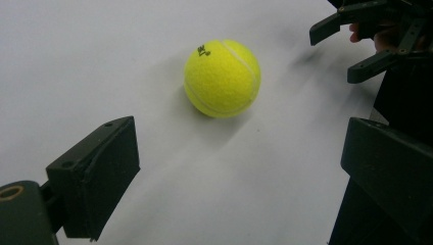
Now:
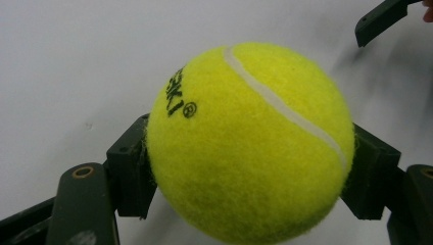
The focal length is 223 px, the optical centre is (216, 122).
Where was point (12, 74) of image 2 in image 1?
[83, 18]
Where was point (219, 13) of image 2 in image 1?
[221, 13]
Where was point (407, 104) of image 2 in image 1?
[336, 95]
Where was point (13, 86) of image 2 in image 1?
[84, 25]
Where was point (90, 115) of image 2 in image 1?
[133, 54]
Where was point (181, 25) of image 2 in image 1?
[195, 14]
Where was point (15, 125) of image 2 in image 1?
[85, 48]
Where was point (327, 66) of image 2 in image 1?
[288, 62]
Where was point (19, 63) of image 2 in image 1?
[88, 13]
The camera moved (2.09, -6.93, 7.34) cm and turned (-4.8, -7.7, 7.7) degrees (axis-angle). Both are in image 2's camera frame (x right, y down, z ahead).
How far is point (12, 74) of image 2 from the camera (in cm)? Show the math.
Match in image 1: (83, 18)
Lens distortion: small
With the camera's turn undone = (83, 18) rotated by (4.8, 7.7, -7.7) degrees = (103, 19)
Disparity in x = 103 - 12 = 91 px
Pixels from centre = 103 - 216 = -113 px
Depth = (focal length · move right - pixels from centre · move ahead) / disparity = (223 · 2.09 - (-113) · 7.34) / 91 = (466.07 - (-829.42)) / 91 = 1295.49 / 91 = 14.2 cm
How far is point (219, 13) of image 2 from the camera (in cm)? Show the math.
Match in image 1: (221, 13)
Lens distortion: small
With the camera's turn undone = (221, 13) rotated by (4.8, 7.7, -7.7) degrees = (235, -14)
Disparity in y = -14 - 13 = -27 px
Pixels from centre = -14 - 122 = -136 px
Depth = (focal length · move down - pixels from centre · move ahead) / disparity = (223 · (-6.93) - (-136) · 7.34) / (-27) = (-1545.39 - (-998.24)) / (-27) = -547.15 / (-27) = 20.3 cm
